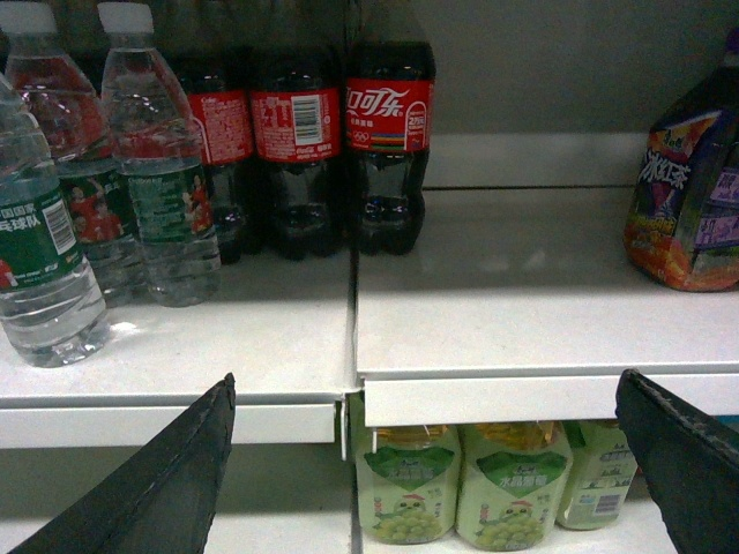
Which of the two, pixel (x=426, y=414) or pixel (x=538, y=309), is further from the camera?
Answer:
It would be pixel (x=538, y=309).
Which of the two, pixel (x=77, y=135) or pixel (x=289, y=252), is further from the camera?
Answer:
It would be pixel (x=289, y=252).
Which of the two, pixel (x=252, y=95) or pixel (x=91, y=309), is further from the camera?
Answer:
It would be pixel (x=252, y=95).
